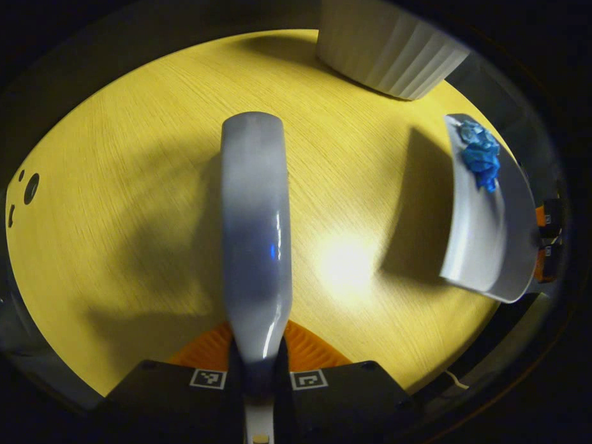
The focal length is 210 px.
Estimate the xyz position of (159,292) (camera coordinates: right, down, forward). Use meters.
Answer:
(-0.097, 0.059, 0.116)

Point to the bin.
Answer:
(388, 52)

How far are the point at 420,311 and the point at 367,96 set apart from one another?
266mm

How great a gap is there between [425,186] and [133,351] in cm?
32.9

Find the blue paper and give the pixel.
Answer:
(480, 152)

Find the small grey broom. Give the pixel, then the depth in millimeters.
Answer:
[256, 230], 91 millimeters

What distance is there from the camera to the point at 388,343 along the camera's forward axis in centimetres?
14.6

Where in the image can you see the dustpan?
[484, 217]

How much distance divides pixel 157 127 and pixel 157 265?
5.40 inches

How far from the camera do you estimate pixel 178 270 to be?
0.122 meters

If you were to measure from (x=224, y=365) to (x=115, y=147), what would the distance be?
216 millimetres

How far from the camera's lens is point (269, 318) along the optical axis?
8.8cm

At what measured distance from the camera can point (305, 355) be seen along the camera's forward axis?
0.084 metres

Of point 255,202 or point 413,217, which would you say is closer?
point 255,202

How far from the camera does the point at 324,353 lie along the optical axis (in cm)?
8.6

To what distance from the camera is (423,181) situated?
0.179 metres

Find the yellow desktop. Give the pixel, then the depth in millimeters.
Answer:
(120, 205), 117 millimeters

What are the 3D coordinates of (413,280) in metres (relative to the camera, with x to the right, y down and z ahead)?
(0.111, 0.058, 0.158)

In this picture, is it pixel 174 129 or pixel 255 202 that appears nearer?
pixel 255 202

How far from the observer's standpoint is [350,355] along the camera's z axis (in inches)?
5.39

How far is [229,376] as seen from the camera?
59 mm
